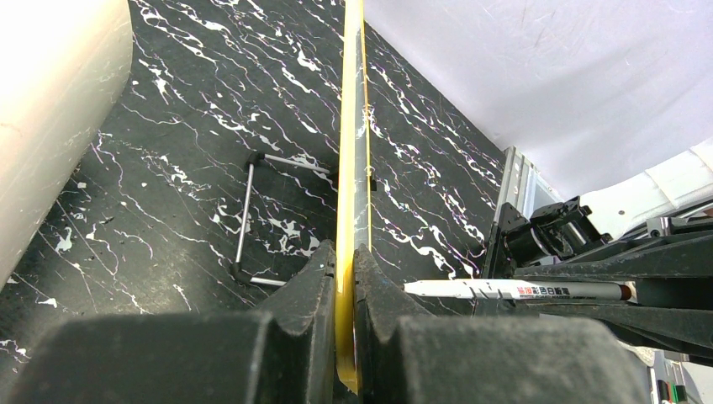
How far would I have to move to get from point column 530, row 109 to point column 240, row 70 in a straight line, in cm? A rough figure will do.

Roughly 58 centimeters.

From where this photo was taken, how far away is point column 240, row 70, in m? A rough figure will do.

Roughly 0.48 meters.

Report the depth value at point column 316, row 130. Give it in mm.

Roughly 507 millimeters.

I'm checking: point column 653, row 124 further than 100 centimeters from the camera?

No.

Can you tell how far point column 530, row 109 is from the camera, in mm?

Roughly 738 millimeters.

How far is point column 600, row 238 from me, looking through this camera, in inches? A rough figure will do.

Roughly 19 inches.

